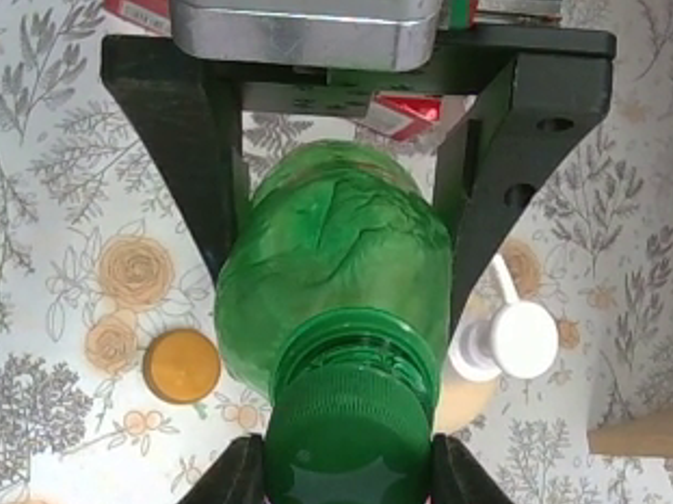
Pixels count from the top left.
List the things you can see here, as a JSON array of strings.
["green plastic bottle with a green cap", "black gripper", "round orange-brown object", "white rounded object", "silver metallic object", "red and white objects", "light brown object at the right edge", "floral-patterned surface"]
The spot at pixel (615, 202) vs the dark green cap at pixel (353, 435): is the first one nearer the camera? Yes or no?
no
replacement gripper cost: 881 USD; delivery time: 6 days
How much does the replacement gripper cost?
881 USD
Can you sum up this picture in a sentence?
A black gripper is around a crumpled green plastic bottle, seen from above, with several small objects nearby on a surface with a floral pattern.
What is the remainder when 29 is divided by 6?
The remainder is 5.
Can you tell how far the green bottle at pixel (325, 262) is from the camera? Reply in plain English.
Judging by eye, the green bottle at pixel (325, 262) is 18.1 cm from the camera.
